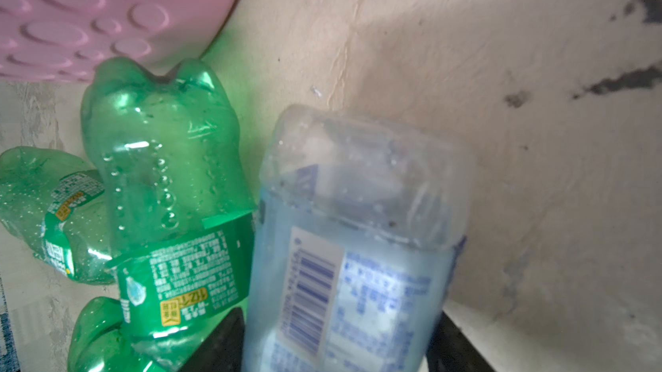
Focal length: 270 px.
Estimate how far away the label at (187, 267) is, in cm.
9.9
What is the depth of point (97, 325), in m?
0.147
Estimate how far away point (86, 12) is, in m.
0.097
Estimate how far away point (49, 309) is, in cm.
34.4
